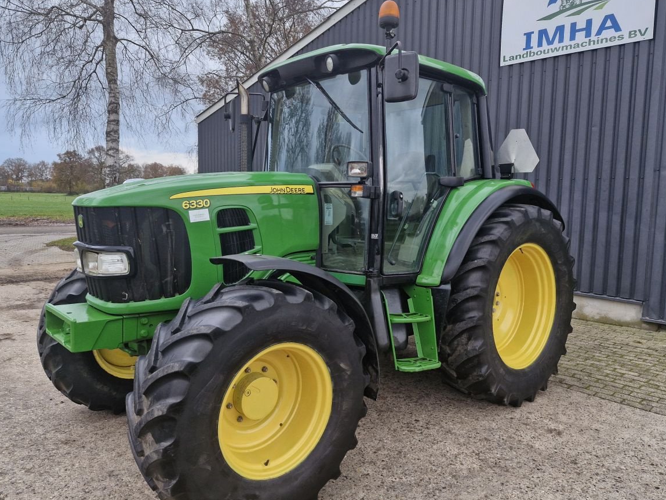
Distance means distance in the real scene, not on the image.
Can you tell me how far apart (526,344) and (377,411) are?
1.25m

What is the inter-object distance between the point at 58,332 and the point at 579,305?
18.0 feet

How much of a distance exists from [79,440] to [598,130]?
5.82 meters

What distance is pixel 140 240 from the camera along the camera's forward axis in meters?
2.67

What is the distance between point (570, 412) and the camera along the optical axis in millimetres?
3459

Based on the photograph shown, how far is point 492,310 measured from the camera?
11.4 ft

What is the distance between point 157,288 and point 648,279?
16.8 feet

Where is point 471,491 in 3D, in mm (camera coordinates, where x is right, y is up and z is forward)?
(682, -1187, 2553)

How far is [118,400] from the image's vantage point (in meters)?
3.42

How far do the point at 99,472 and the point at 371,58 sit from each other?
272cm

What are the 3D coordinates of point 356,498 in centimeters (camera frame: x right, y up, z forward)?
(11, -119, 250)

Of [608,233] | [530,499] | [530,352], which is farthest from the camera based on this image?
[608,233]

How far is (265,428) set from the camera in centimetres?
251

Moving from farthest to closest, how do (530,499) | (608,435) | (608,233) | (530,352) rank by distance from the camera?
(608,233), (530,352), (608,435), (530,499)

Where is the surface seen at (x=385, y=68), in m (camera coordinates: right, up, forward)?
(0.28, 0.96, 2.73)

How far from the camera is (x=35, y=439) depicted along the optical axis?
312 cm

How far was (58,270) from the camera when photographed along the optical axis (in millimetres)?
9976

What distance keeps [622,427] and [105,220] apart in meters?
3.31

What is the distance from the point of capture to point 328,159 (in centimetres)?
322

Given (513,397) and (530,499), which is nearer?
(530,499)

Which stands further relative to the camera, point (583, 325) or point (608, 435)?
point (583, 325)

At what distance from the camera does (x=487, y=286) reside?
324 centimetres
